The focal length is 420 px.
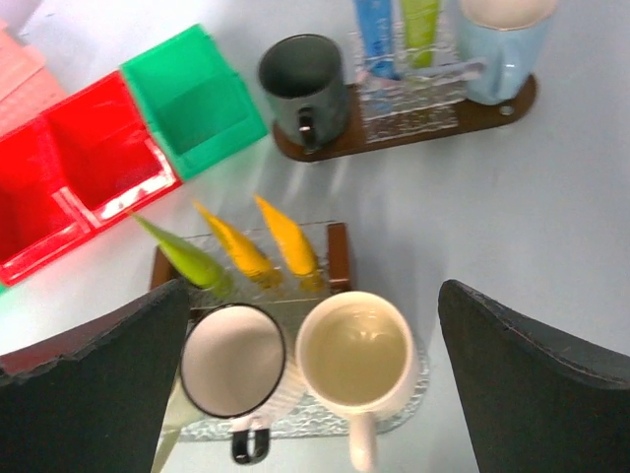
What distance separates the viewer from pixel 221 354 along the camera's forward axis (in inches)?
14.14

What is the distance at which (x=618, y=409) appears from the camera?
0.062 m

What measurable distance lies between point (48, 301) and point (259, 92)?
37.6cm

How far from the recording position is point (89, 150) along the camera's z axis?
589mm

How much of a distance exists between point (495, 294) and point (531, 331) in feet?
1.090

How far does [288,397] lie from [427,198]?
0.828 feet

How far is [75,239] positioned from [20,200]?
0.530 ft

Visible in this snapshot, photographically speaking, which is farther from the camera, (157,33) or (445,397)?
(157,33)

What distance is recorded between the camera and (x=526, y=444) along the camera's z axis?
0.291 feet

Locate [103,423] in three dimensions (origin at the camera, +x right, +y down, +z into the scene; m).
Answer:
(-0.045, 0.040, 0.089)

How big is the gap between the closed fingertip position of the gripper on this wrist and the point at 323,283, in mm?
234

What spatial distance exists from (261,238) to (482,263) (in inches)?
9.29

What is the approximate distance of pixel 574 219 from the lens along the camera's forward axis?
0.416 m

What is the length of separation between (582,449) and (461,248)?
0.373 meters

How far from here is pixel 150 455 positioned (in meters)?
0.114

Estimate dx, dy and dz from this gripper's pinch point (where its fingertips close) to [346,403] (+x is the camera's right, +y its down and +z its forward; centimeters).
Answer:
(2.5, 10.5, 16.0)

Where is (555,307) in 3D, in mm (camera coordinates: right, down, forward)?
(220, 65, 385)

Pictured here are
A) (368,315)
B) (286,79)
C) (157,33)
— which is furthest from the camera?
(157,33)

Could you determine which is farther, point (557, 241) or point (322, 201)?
point (322, 201)

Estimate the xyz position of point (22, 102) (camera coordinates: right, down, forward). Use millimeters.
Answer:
(-409, -186, 584)

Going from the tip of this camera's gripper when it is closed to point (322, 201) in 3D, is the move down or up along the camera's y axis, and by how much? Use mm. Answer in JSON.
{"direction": "up", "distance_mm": 58}

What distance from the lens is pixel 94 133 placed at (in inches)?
23.18

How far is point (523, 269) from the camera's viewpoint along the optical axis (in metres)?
0.406

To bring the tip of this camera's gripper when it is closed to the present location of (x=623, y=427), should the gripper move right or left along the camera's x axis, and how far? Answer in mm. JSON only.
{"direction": "right", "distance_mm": 46}

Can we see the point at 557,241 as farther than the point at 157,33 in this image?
No

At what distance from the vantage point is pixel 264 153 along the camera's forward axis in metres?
0.532

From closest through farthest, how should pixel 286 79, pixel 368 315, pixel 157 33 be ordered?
pixel 368 315, pixel 286 79, pixel 157 33
